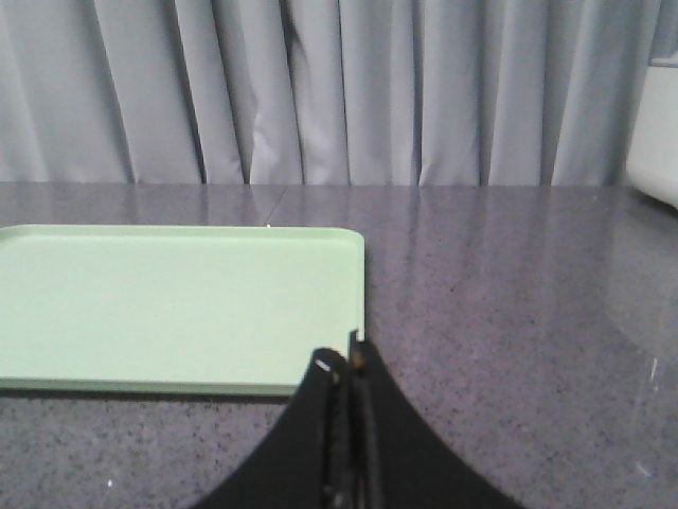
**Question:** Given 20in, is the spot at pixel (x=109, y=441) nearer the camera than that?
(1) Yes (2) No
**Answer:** 1

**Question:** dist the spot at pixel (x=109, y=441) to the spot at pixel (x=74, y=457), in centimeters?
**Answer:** 1.7cm

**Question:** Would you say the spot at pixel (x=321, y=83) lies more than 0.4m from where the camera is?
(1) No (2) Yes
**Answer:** 2

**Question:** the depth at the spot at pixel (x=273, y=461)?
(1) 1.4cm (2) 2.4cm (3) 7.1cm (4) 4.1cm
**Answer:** 3

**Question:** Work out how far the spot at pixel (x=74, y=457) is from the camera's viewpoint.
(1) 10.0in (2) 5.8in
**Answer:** 1

